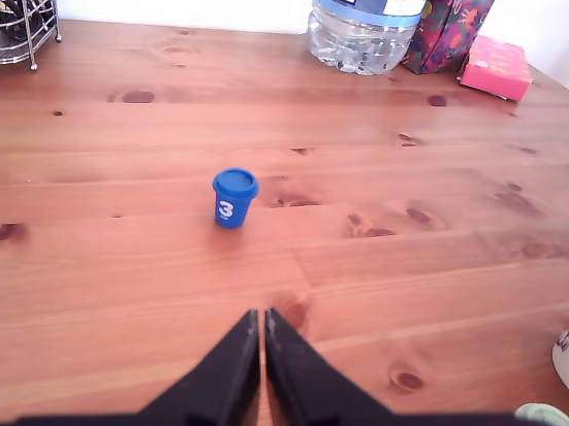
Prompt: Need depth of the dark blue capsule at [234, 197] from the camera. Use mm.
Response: 324mm

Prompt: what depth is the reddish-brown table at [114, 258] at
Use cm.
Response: 31.6cm

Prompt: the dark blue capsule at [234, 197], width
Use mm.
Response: 27mm

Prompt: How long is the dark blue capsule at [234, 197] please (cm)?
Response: 4.6cm

